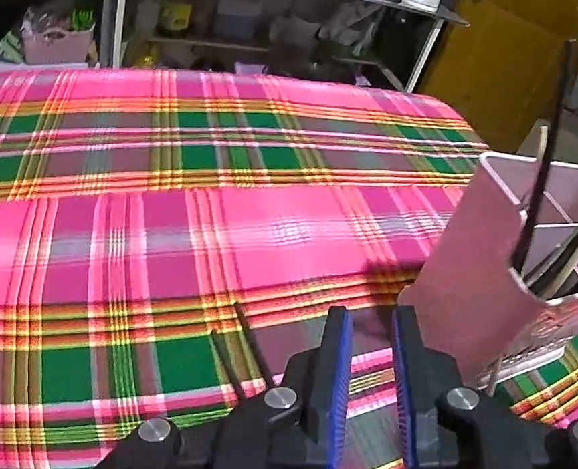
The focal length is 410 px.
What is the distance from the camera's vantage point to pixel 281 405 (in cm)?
8.1

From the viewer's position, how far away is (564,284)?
0.752 feet

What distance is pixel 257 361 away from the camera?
0.254 meters

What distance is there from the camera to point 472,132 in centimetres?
57.8

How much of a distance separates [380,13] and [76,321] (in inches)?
64.32

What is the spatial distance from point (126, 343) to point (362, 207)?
0.241 m

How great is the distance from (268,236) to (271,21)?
130.4 centimetres

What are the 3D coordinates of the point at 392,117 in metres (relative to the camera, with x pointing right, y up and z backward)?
(0.142, 0.164, -0.548)

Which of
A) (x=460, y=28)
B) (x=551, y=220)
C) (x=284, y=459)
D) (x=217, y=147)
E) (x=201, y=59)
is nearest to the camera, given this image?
(x=284, y=459)

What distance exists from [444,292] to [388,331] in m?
0.052

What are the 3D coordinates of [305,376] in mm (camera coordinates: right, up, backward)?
(3, -33, -92)

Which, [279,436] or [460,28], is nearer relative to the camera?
[279,436]

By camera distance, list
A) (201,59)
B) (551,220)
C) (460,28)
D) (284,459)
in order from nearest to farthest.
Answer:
(284,459) < (551,220) < (460,28) < (201,59)

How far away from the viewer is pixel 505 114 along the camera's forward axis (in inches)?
67.37

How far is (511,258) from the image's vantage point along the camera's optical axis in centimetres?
20.0

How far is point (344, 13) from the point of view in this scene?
4.596ft

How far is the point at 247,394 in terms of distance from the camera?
23.7 cm

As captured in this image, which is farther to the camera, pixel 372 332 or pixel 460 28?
pixel 460 28

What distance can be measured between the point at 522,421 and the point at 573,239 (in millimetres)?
221

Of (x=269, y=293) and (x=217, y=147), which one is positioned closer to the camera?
(x=269, y=293)

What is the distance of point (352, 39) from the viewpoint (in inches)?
58.51

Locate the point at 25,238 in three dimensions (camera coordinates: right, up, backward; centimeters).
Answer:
(-20.8, -0.6, -27.2)

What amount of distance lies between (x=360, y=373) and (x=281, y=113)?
325 mm
